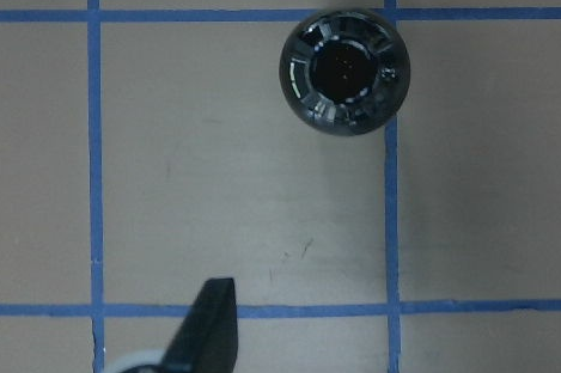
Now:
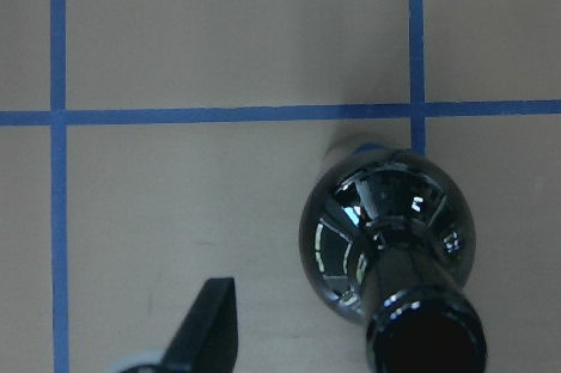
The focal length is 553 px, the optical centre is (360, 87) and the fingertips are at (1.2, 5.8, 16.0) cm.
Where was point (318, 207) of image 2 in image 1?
[290, 50]
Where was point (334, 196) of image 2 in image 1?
[302, 39]
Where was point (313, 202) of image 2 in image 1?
[286, 48]
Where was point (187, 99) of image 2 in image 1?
[198, 2]
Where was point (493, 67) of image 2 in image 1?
out of view
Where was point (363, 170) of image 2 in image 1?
[326, 17]
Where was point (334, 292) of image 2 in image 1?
[309, 109]
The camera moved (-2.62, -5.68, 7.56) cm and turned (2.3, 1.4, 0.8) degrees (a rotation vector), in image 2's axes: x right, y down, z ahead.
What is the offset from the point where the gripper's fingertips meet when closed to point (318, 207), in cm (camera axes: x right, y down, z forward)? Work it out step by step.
In image 1: (290, 50)
Lens distortion: small
Corrected for the turn = (290, 50) rotated by (-2.3, -1.4, -0.8) degrees = (276, 73)
Shift in y = 73 - 207 = -134 px
Pixels from centre = 73 - 87 = -14 px
Depth = (focal length · move down - pixels from centre · move ahead) / shift = (553 · (-5.68) - (-14) · 7.56) / (-134) = (-3141.04 - (-105.84)) / (-134) = -3035.2 / (-134) = 22.7 cm
Right of the camera = (x - centre x) · depth / focal length = (318 - 360) · 22.7 / 553 = -1.7 cm
Down from the camera = (y - centre y) · depth / focal length = (207 - 87) · 22.7 / 553 = 4.9 cm
Offset = (right, down, depth) - fingertips = (-1.7, 4.9, 22.7) - (1.2, 5.8, 16.0) = (-2.9, -0.9, 6.7) cm
Between the fingers? no
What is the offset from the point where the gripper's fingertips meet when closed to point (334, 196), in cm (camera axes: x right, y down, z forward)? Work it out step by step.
In image 1: (302, 39)
Lens distortion: small
Corrected for the turn = (302, 39) rotated by (-2.3, -1.4, -0.8) degrees = (288, 62)
Shift in y = 62 - 196 = -134 px
Pixels from centre = 62 - 87 = -25 px
Depth = (focal length · move down - pixels from centre · move ahead) / shift = (553 · (-5.68) - (-25) · 7.56) / (-134) = (-3141.04 - (-189)) / (-134) = -2952.04 / (-134) = 22.0 cm
Right of the camera = (x - centre x) · depth / focal length = (334 - 360) · 22.0 / 553 = -1.0 cm
Down from the camera = (y - centre y) · depth / focal length = (196 - 87) · 22.0 / 553 = 4.3 cm
Offset = (right, down, depth) - fingertips = (-1.0, 4.3, 22.0) - (1.2, 5.8, 16.0) = (-2.2, -1.5, 6.0) cm
Between the fingers? no
